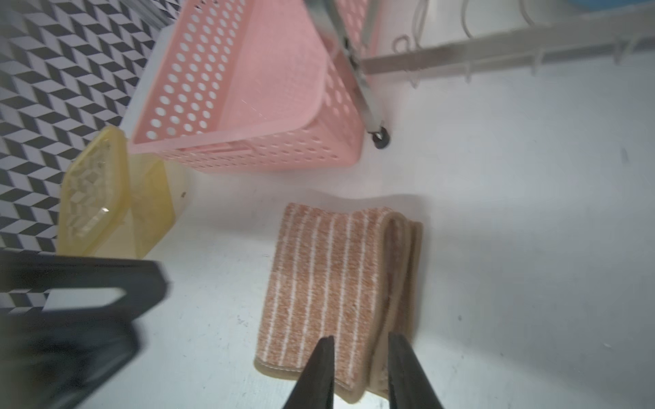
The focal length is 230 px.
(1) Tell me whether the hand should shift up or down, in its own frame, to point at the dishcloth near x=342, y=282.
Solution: Down.
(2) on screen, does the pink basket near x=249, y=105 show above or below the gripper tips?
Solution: Above.
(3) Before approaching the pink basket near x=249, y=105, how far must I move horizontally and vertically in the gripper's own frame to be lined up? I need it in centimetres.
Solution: Left by 11.7 centimetres and up by 6.7 centimetres.
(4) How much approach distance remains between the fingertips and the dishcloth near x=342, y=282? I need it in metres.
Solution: ~0.067 metres.
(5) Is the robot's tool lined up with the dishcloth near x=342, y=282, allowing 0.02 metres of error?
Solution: No.
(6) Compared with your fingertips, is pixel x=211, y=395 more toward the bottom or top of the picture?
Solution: Bottom.
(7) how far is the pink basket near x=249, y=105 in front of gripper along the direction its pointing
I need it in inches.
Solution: ~10.5 inches.
